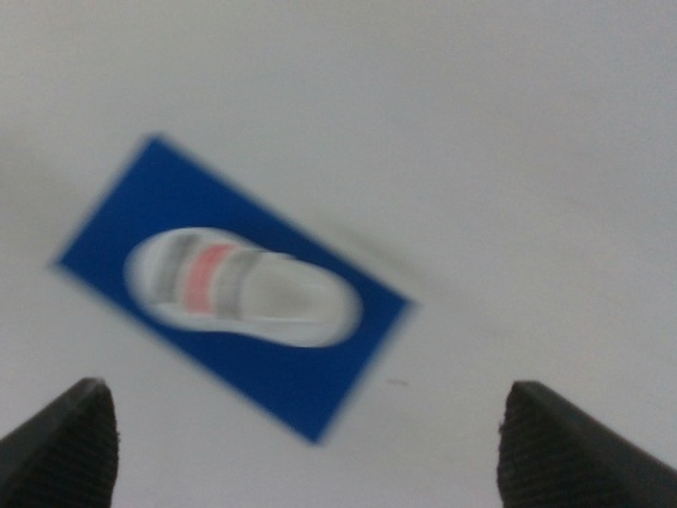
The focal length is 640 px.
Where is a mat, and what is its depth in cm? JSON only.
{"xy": [137, 198], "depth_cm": 39.8}
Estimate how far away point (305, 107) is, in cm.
40.3
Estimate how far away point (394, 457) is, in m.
0.370
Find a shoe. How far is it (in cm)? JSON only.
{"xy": [241, 288], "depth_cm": 35.8}
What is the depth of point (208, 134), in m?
0.402
